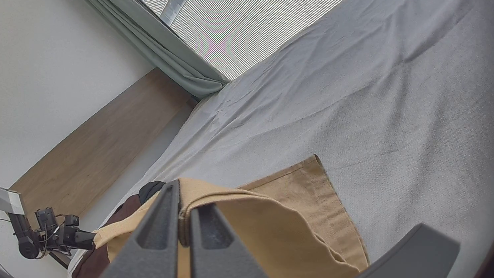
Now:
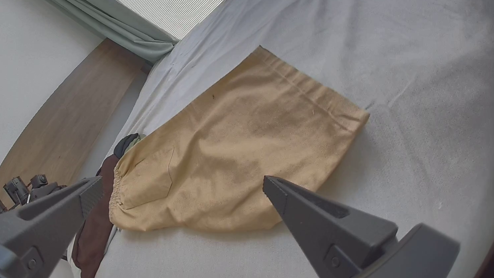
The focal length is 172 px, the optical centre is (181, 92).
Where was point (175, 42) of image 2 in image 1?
[225, 82]
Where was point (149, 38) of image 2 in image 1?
[199, 74]
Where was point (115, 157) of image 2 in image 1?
[138, 200]
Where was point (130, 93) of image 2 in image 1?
[171, 126]
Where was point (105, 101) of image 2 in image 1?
[144, 130]
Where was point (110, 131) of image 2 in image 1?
[143, 161]
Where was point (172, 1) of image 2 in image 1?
[227, 39]
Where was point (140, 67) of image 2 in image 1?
[186, 100]
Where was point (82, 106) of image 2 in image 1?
[121, 130]
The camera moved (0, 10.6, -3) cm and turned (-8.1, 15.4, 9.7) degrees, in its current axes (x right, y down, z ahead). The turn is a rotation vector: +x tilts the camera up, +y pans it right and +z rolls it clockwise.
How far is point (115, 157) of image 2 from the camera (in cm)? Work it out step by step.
Same point in image 1: (138, 200)
Lens distortion: too large to triangulate
Depth by eye ~ 55.7 cm
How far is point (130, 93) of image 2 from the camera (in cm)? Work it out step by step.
Same point in image 1: (171, 126)
Lens distortion: small
Corrected for the turn = (171, 126) rotated by (8.1, -15.4, -9.7) degrees = (128, 108)
Shift in y = 108 - 93 = 15 px
Pixels from centre = 108 - 92 = 16 px
Depth = (focal length * move down - pixels from centre * move ahead) / shift = (172 * 10.6 - 16 * (-3)) / 15 = (1823.2 - (-48)) / 15 = 1871.2 / 15 = 124.7 cm
